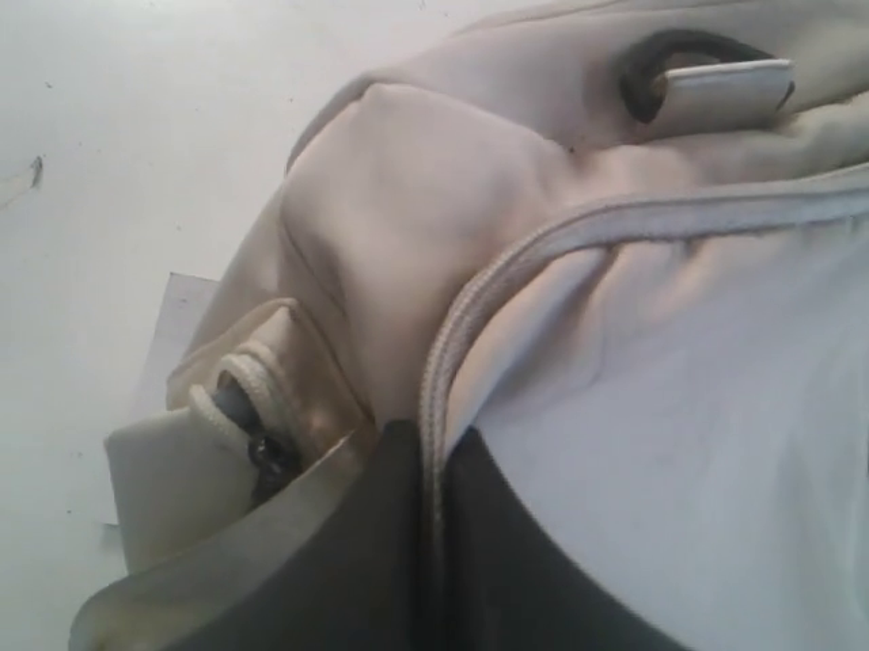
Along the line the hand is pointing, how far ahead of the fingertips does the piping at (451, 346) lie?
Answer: 0.6 cm
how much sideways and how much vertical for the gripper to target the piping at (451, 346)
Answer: right 0.4 cm, then up 2.2 cm
